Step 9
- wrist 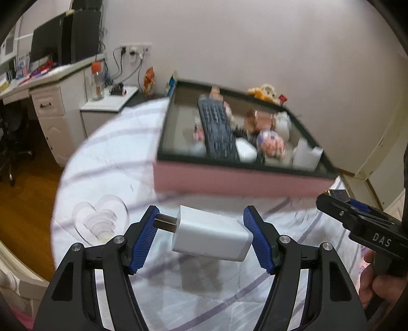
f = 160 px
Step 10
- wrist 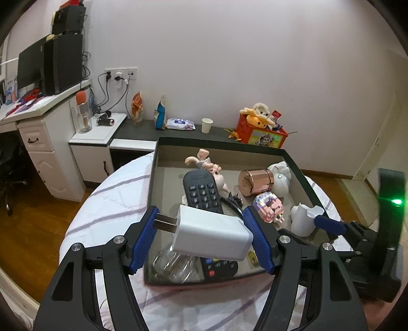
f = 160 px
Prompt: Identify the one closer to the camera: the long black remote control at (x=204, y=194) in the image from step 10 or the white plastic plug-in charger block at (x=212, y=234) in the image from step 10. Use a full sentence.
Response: Of the long black remote control at (x=204, y=194) in the image from step 10 and the white plastic plug-in charger block at (x=212, y=234) in the image from step 10, the camera is closer to the white plastic plug-in charger block.

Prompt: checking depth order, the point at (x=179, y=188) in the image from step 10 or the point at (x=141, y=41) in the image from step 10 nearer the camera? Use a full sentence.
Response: Out of the point at (x=179, y=188) in the image from step 10 and the point at (x=141, y=41) in the image from step 10, closest to the camera is the point at (x=179, y=188) in the image from step 10.

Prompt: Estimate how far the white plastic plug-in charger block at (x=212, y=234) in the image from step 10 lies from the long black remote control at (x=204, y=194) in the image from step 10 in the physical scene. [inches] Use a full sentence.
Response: From the long black remote control at (x=204, y=194) in the image from step 10 to the white plastic plug-in charger block at (x=212, y=234) in the image from step 10 it is 4.5 inches.

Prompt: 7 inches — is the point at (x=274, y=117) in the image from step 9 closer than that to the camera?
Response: no

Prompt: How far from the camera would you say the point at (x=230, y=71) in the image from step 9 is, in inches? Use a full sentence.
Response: The depth of the point at (x=230, y=71) in the image from step 9 is 38.8 inches.

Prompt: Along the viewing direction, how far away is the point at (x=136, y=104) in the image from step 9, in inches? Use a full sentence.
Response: Along the camera's viewing axis, the point at (x=136, y=104) in the image from step 9 is 35.6 inches out.

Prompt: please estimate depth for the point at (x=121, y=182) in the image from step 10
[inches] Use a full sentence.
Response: The point at (x=121, y=182) in the image from step 10 appears at a camera distance of 9.8 inches.

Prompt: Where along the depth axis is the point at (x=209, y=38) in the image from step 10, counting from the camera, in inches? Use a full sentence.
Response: Looking through the camera, the point at (x=209, y=38) in the image from step 10 is about 29.5 inches away.

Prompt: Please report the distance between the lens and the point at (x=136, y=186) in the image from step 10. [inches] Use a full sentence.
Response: The camera is separated from the point at (x=136, y=186) in the image from step 10 by 9.8 inches.

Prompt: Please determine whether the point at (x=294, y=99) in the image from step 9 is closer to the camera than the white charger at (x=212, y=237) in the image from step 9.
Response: no

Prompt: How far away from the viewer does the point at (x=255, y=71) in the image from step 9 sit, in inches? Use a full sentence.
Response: The distance from the camera to the point at (x=255, y=71) in the image from step 9 is 38.1 inches.

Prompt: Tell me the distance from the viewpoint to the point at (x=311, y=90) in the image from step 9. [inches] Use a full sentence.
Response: The camera is separated from the point at (x=311, y=90) in the image from step 9 by 39.9 inches.

